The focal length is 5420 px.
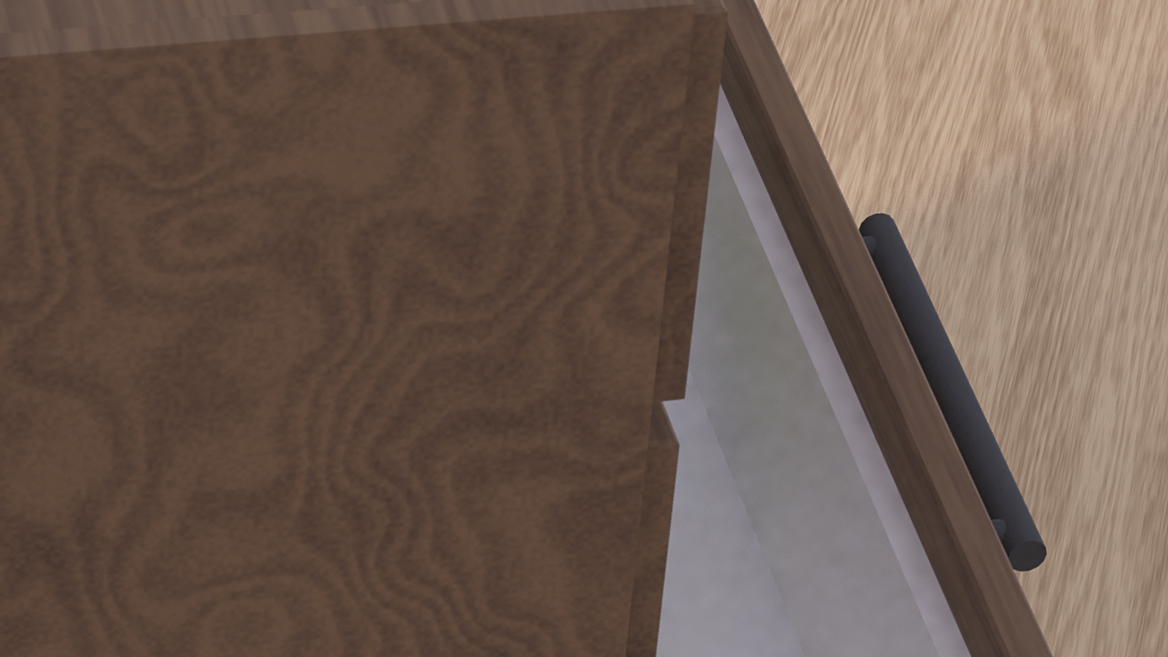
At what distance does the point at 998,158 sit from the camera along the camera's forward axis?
6.947 feet

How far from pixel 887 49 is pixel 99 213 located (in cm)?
107.5

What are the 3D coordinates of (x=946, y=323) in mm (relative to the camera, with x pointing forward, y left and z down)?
(2033, -136, -2)

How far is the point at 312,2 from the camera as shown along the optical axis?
3.662 ft

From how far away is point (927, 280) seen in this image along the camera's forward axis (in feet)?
6.733

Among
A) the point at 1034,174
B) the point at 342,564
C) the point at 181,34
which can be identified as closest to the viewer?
the point at 181,34

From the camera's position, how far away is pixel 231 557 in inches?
46.85

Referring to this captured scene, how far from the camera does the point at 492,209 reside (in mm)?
1147

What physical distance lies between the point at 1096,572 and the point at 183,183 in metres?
0.853

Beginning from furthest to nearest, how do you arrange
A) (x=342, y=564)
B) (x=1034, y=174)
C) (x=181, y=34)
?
(x=1034, y=174), (x=342, y=564), (x=181, y=34)

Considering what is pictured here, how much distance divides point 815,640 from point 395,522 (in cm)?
31.6

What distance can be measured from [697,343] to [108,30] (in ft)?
1.661

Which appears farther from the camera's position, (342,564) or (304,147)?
(342,564)

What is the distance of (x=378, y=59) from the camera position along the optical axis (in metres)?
1.115

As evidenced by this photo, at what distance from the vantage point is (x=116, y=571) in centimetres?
118.5

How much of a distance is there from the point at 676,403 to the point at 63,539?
43.4 centimetres

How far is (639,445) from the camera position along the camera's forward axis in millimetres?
1198

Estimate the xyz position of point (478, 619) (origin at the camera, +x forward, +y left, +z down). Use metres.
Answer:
(1.219, 0.024, 0.066)

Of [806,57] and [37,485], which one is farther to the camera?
[806,57]

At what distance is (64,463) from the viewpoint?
1.162 m

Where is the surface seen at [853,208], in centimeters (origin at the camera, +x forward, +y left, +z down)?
(208.5, -10.4, -4.6)

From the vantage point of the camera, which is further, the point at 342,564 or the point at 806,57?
the point at 806,57

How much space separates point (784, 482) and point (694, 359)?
95 mm
